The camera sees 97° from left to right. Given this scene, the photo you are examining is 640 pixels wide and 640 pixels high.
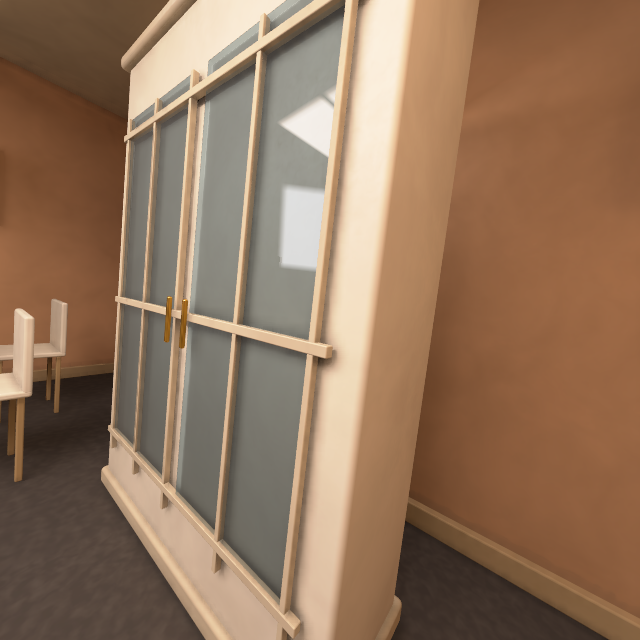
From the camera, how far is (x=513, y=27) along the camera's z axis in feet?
4.52

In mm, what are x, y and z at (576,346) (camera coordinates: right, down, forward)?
(1126, 116, 1229)

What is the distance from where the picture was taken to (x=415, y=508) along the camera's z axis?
5.026ft

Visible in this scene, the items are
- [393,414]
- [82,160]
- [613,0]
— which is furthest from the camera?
[82,160]

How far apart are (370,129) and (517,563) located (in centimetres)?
181.0

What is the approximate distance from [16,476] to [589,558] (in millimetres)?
2838

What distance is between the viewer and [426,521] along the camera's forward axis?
58.90 inches

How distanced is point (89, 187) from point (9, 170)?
594mm

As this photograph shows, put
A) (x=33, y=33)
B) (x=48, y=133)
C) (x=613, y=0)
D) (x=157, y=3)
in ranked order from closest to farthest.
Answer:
(x=613, y=0) < (x=157, y=3) < (x=33, y=33) < (x=48, y=133)

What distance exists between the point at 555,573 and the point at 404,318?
1517 millimetres

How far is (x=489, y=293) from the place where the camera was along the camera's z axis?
1.43 m

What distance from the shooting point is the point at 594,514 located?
119.1 centimetres

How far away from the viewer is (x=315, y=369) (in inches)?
26.49

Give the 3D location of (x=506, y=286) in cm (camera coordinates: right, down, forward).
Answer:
(92.4, -16.6, 138.7)

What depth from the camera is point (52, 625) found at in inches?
36.93

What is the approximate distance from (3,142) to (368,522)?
4147mm

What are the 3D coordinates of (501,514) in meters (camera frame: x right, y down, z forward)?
(0.903, 0.967, 1.393)

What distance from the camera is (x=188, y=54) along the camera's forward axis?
108.0 cm

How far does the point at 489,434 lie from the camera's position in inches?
56.15

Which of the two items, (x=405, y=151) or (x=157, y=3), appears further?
(x=157, y=3)

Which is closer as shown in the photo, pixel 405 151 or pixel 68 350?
pixel 405 151

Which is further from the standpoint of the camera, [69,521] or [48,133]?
[48,133]

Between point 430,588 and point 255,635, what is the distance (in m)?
0.80
